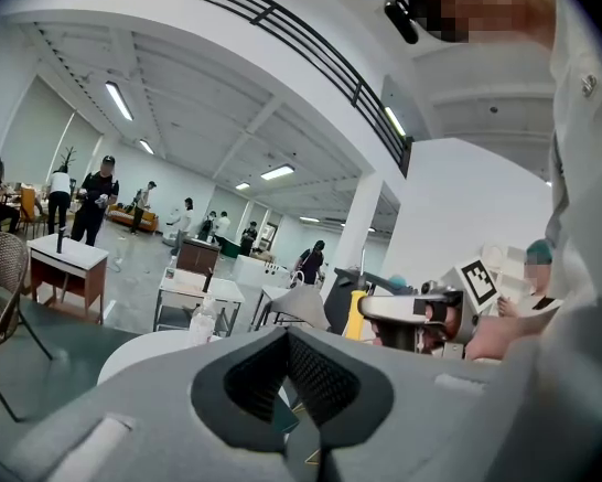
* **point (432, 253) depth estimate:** 74 inches
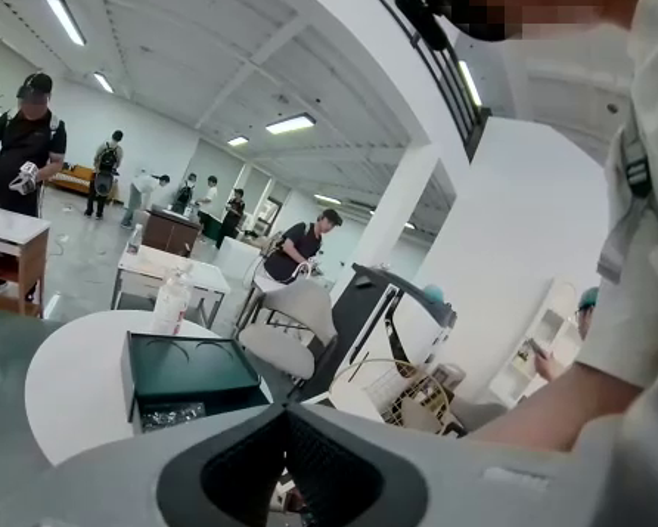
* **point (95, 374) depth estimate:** 9 inches
